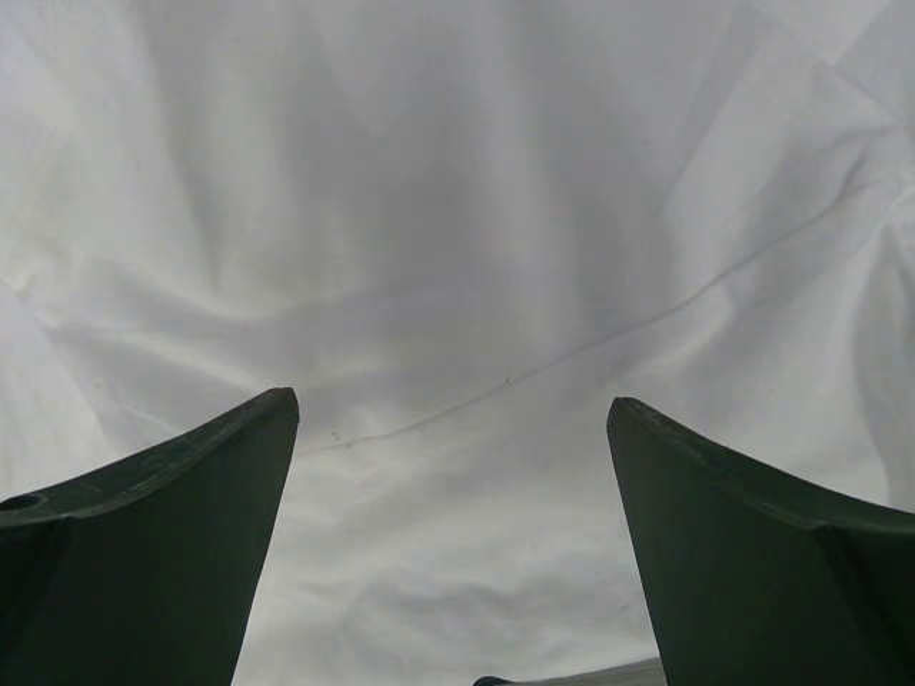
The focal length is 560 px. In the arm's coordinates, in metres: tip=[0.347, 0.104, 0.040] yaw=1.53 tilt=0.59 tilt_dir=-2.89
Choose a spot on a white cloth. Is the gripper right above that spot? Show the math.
White cloth: pixel (468, 220)
Going straight down, the gripper lands at: (466, 375)
Gap right in the picture ≈ 0.000 m
Gap up in the picture ≈ 0.047 m
Picture right, in the arm's axes = (cos(yaw), sin(yaw)) = (cos(1.53), sin(1.53)) = (0.041, 0.999)
Picture up, in the arm's axes = (-sin(yaw), cos(yaw)) = (-0.999, 0.041)
Move = gap right × picture right + gap up × picture up = 0.000 × (0.041, 0.999) + 0.047 × (-0.999, 0.041) = (-0.047, 0.002) m
Goal = tip + move = (0.347, 0.104) + (-0.047, 0.002) = (0.300, 0.106) m
Length of the move = √((-0.047)² + 0.002²) = 0.047 m
Lined up (within 0.02 m)? 0.047 ≥ 0.02, so no
